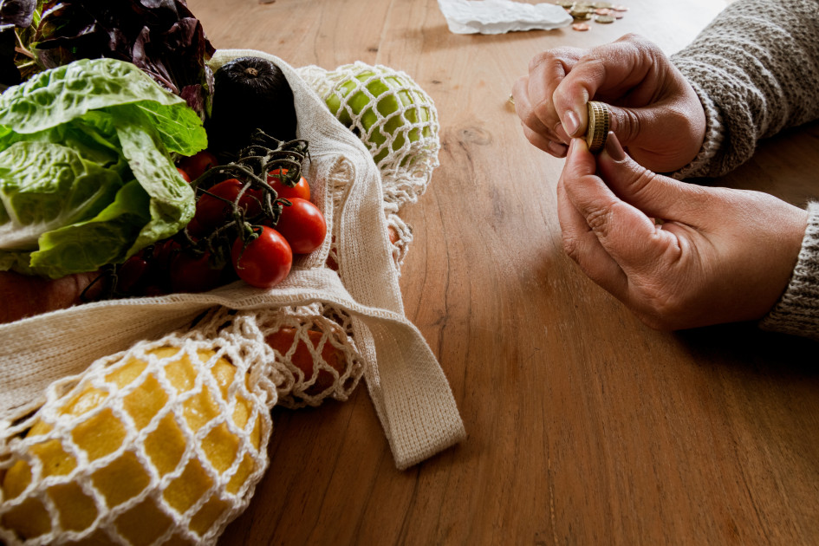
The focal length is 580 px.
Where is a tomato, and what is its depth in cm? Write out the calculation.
Position in the image: (307, 357)
Opposite edges: (275, 331), (334, 378)
Apparent span = √((334 − 275)² + (378 − 331)²) = 75 px
Real span ≈ 5.3 cm
Distance from the camera = focal length × real span / apparent span = 580 × 5.3 / 75 = 41.0 cm
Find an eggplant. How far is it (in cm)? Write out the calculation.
Position in the image: (250, 105)
Opposite edges: (215, 152), (277, 67)
Apparent span = √((277 − 215)² + (152 − 67)²) = 105 px
Real span ≈ 10.2 cm
Distance from the camera = focal length × real span / apparent span = 580 × 10.2 / 105 = 56.3 cm
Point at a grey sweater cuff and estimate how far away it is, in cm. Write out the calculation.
Position in the image: (708, 140)
Opposite edges: (696, 177), (710, 97)
Apparent span = √((710 − 696)² + (177 − 97)²) = 81 px
Real span ≈ 8.2 cm
Distance from the camera = focal length × real span / apparent span = 580 × 8.2 / 81 = 58.7 cm
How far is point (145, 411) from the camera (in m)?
0.32
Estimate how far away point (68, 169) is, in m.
0.37
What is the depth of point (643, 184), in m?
0.46
